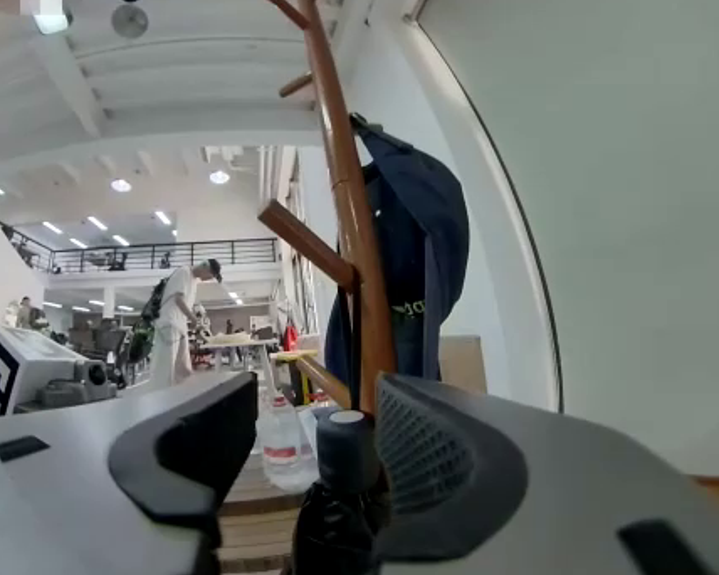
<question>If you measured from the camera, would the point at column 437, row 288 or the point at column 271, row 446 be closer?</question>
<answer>The point at column 437, row 288.</answer>
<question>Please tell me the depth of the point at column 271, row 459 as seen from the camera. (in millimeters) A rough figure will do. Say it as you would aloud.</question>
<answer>One thousand four hundred sixteen millimetres.</answer>
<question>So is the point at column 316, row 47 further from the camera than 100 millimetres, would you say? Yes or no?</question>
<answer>Yes.</answer>
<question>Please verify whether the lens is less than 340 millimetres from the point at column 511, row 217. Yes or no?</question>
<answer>No.</answer>
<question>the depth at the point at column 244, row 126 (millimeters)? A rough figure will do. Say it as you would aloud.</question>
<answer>One thousand six hundred fifty-three millimetres.</answer>
